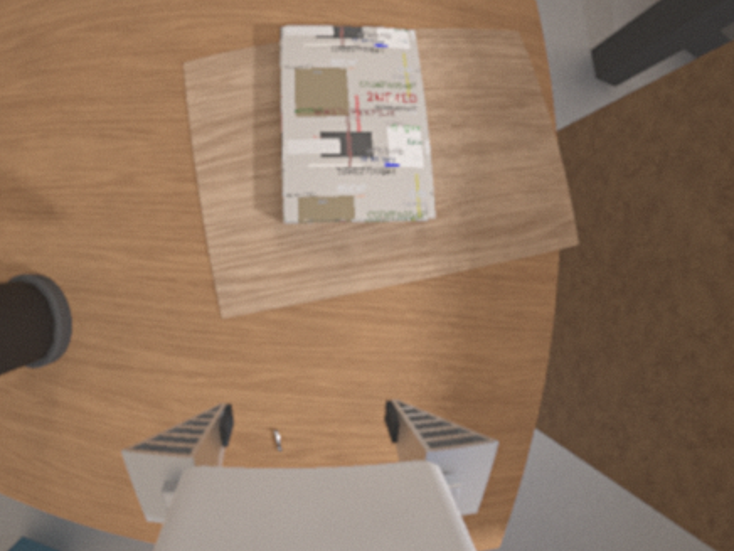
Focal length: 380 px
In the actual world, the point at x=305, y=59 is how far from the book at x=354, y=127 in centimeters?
7.5
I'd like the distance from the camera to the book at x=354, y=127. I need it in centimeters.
29.5
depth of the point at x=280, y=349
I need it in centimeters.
30.9
